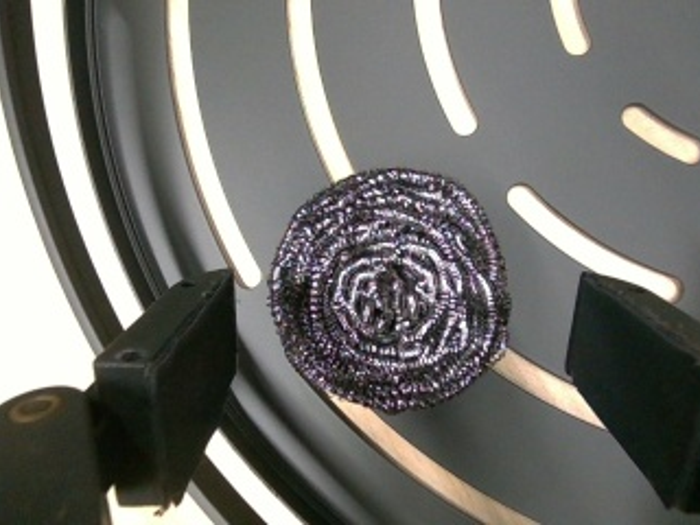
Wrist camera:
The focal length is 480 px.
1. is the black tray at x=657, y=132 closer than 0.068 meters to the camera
No
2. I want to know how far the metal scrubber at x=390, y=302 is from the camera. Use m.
0.108 meters
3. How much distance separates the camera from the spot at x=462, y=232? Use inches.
4.3 inches
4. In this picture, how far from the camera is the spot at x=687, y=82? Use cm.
13.8 centimeters
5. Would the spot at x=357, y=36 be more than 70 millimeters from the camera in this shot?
Yes
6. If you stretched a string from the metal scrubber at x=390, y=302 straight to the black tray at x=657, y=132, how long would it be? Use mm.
99 millimeters
